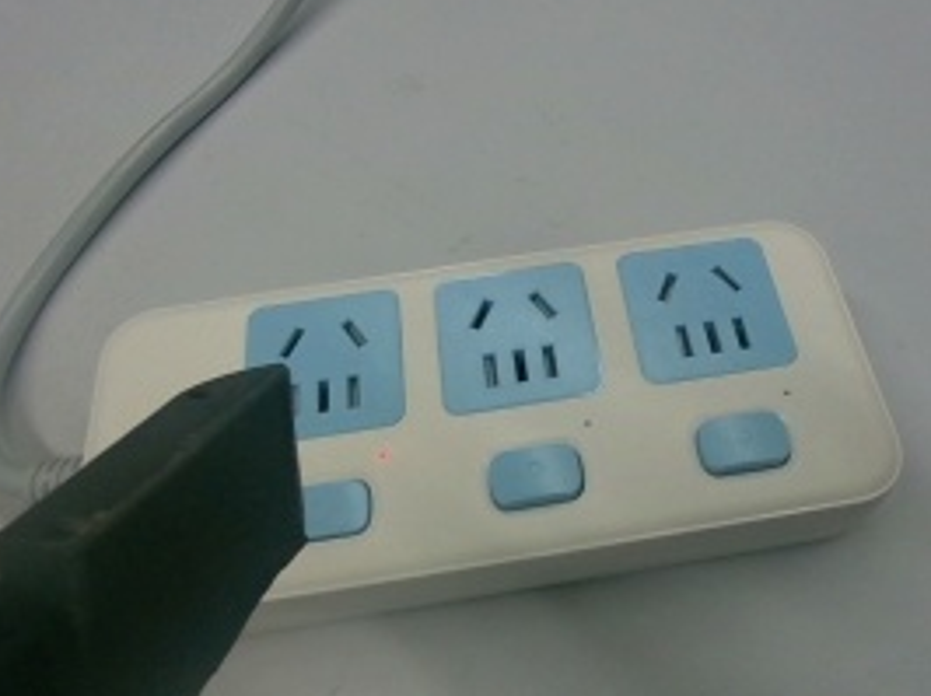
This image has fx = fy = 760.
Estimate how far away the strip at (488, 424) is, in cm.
17.0
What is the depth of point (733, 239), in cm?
17.9
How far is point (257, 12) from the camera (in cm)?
27.0
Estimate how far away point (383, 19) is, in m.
0.27
